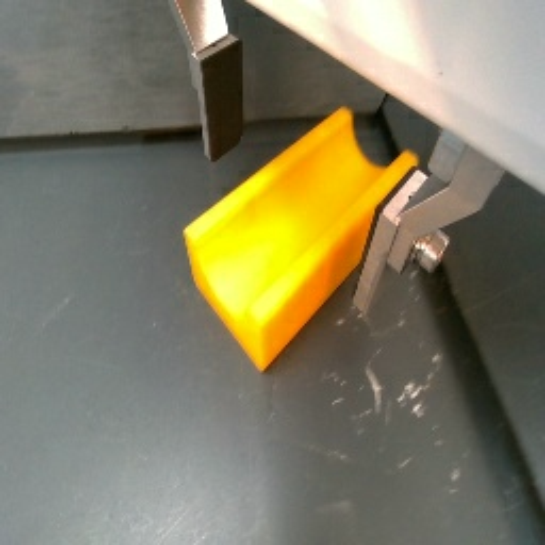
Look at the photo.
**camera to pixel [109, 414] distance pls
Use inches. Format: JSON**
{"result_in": 5.0}

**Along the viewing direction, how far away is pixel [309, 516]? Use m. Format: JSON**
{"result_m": 0.111}

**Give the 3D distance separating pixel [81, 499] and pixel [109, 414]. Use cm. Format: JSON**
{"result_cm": 2.3}

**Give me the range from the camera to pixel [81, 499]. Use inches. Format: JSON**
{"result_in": 4.5}

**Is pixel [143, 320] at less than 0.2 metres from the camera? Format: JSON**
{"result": true}

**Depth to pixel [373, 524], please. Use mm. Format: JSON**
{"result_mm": 109}

